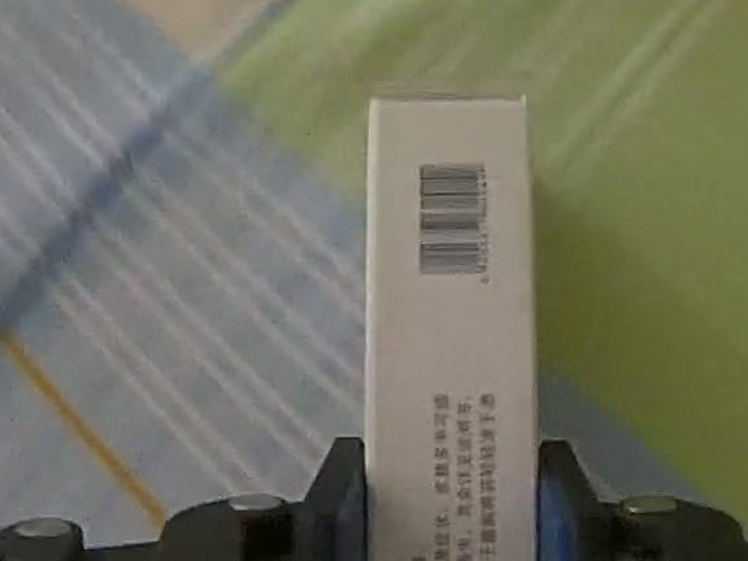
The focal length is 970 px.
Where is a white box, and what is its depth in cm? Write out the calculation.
Location: (455, 335)
Edges: (365, 411), (534, 411)
Size in pixels = 534 - 365 = 169 px
Actual size ≈ 2.3 cm
Distance = focal length * actual size / size in pixels = 970 * 2.3 / 169 = 13.2 cm
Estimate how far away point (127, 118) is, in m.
0.197
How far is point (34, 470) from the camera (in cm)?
18.1
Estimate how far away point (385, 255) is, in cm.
13.3
